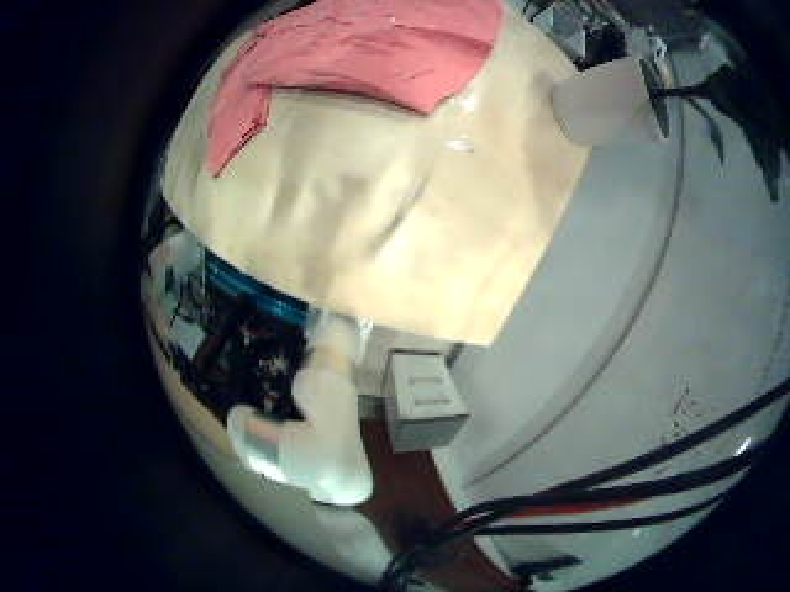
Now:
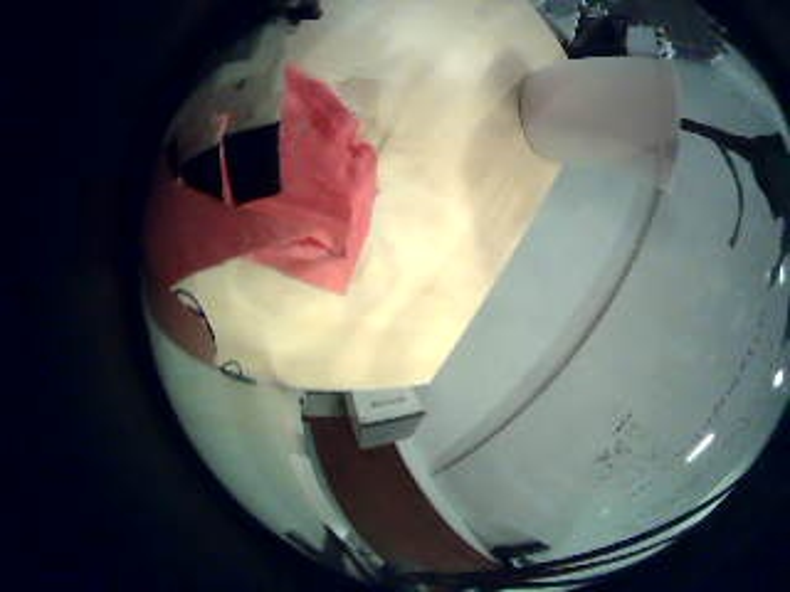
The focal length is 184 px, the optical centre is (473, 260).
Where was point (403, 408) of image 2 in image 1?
[444, 410]
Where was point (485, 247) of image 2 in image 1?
[540, 206]
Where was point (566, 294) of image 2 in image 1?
[611, 280]
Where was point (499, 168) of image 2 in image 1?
[546, 148]
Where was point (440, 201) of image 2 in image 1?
[510, 164]
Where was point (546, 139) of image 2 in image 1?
[574, 126]
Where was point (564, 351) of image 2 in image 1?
[614, 336]
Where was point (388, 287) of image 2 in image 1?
[472, 223]
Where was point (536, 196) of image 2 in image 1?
[574, 172]
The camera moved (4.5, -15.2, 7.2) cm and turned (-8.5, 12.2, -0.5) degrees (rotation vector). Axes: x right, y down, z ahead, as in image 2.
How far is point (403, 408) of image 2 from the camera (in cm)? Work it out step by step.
In image 1: (444, 410)
Lens distortion: too large to triangulate
Depth by eye ≈ 86.0 cm
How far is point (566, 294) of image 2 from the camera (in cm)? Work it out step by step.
In image 1: (611, 280)
Lens distortion: too large to triangulate
Depth by eye ≈ 66.8 cm
